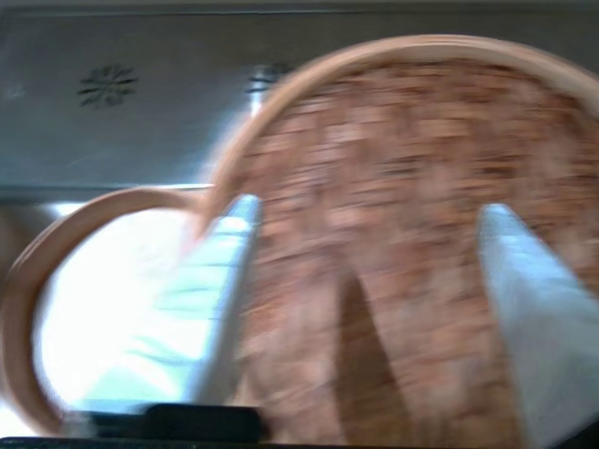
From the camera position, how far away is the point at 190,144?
615mm

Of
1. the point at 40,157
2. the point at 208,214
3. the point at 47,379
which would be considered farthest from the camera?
the point at 40,157

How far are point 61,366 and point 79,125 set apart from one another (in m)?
0.360

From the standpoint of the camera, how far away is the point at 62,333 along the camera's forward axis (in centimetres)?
46.9

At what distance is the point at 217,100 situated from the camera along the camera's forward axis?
63.9 cm

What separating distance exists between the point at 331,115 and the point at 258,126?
0.152 feet

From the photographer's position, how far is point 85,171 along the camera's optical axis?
0.613m

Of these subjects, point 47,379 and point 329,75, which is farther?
point 47,379

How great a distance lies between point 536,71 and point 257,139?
0.182 m

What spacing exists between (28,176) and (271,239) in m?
0.536

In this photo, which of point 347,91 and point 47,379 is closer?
point 347,91

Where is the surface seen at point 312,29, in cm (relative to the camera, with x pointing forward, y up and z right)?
(65.8, 31.5, 2.2)

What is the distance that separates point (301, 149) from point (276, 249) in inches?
2.58

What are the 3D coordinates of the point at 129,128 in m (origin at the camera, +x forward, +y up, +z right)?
(0.636, 0.144, -0.252)

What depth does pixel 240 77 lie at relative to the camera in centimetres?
64.7

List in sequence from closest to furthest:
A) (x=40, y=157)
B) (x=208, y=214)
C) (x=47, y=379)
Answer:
1. (x=208, y=214)
2. (x=47, y=379)
3. (x=40, y=157)

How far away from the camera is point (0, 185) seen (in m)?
0.619

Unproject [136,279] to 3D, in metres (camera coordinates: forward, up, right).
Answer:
(0.487, -0.064, -0.186)

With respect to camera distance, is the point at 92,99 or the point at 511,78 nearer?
the point at 511,78

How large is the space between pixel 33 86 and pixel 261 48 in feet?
1.163

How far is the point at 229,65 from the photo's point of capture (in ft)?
2.156

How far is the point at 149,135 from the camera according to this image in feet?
2.058

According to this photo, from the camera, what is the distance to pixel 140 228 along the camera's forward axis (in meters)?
0.517
